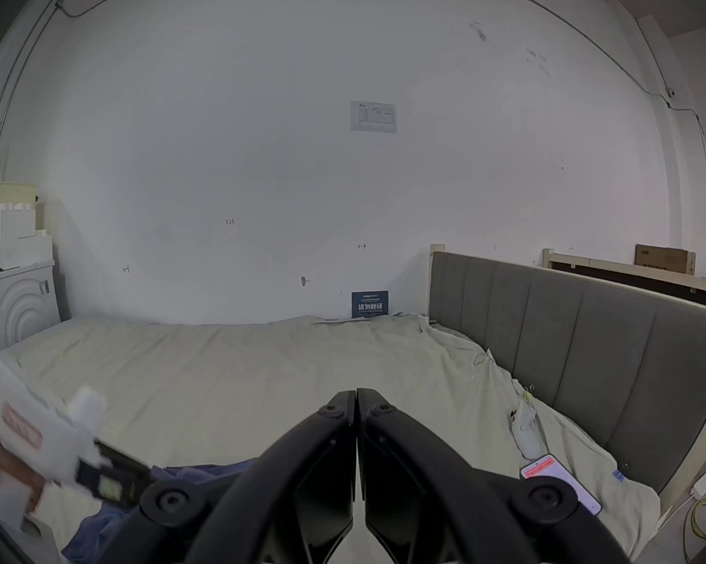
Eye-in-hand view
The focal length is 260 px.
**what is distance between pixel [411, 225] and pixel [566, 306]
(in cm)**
88 cm.

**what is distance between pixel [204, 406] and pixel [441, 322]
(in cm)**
88 cm.

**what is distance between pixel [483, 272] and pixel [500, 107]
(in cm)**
116 cm.

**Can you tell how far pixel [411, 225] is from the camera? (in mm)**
1217 mm.

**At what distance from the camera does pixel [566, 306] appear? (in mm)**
415 mm.

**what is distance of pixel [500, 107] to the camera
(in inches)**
45 in.

